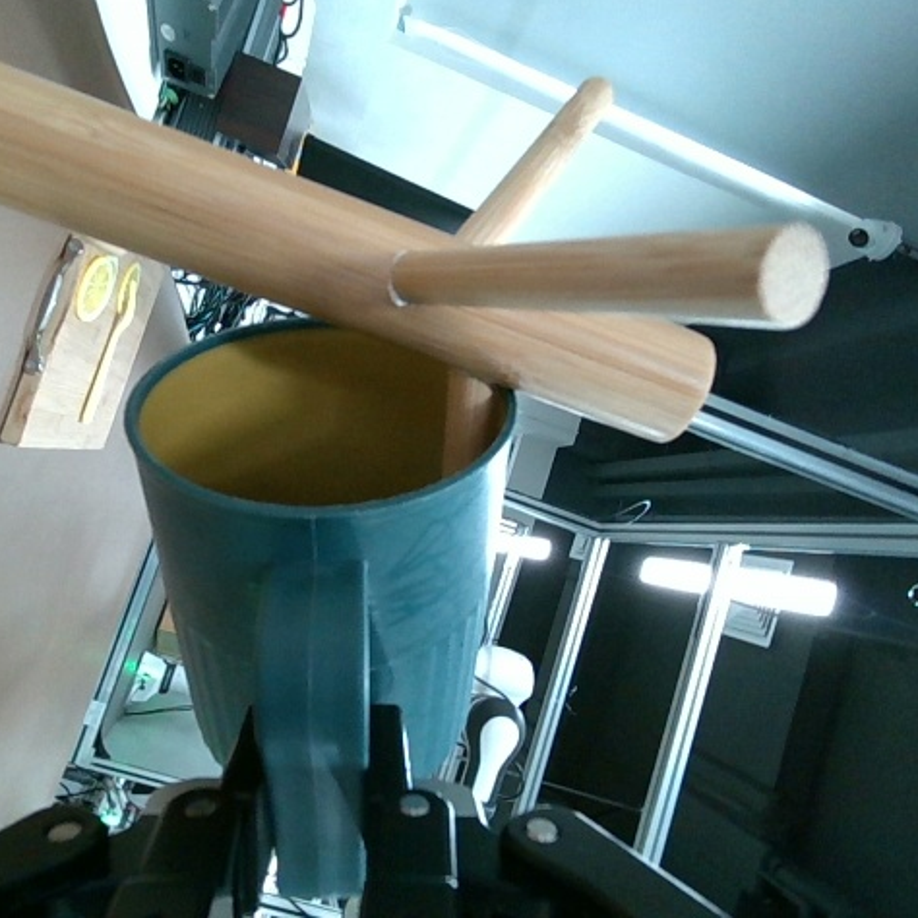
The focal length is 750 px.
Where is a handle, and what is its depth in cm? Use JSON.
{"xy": [314, 603], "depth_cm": 11.4}
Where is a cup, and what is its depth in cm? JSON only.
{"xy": [322, 554], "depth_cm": 12.0}
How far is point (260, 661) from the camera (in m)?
0.111
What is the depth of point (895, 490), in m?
0.940
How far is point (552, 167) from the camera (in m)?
0.181
